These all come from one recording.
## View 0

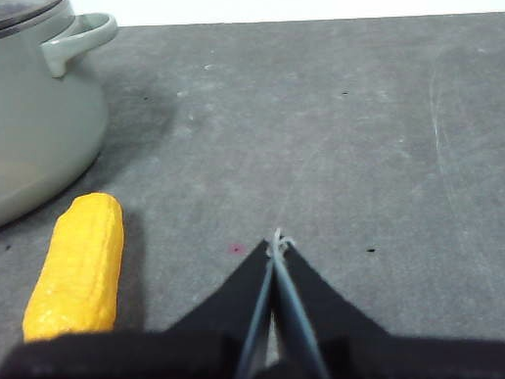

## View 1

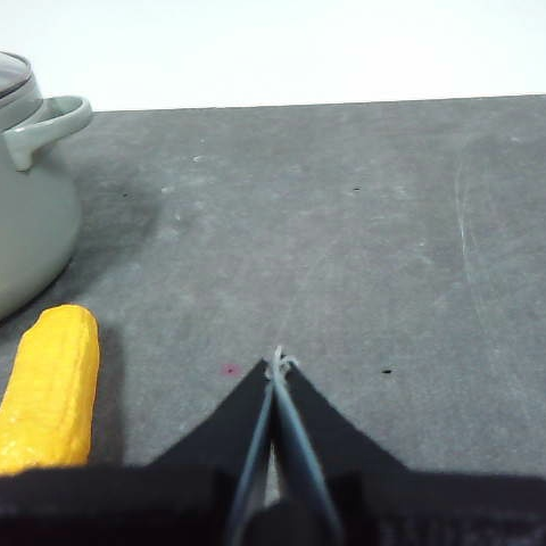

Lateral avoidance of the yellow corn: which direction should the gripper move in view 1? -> right
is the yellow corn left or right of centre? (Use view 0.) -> left
